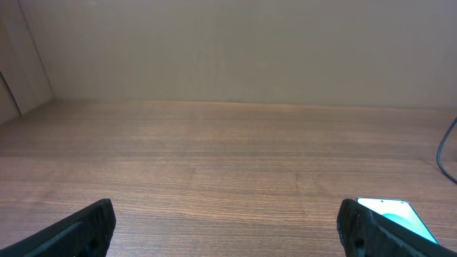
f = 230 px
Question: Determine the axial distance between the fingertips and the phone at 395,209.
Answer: Something like 16 centimetres.

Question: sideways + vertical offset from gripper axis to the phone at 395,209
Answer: The gripper should go 22 centimetres right and 16 centimetres down.

